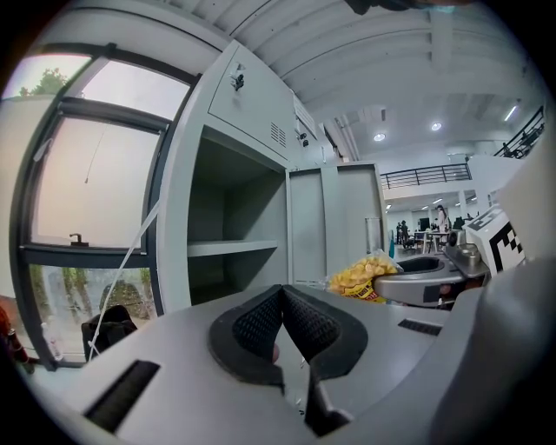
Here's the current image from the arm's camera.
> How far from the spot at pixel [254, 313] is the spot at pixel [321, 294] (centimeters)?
About 4.9 cm.
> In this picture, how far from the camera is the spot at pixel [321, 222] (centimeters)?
Estimated at 32.6 cm.
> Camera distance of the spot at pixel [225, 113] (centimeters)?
Somewhere near 20.9 cm.
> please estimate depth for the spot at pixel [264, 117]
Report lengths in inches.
Somewhere near 11.8 in.
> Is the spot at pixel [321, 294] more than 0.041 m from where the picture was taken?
Yes.
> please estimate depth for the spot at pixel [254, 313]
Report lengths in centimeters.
I'd say 6.8 cm.
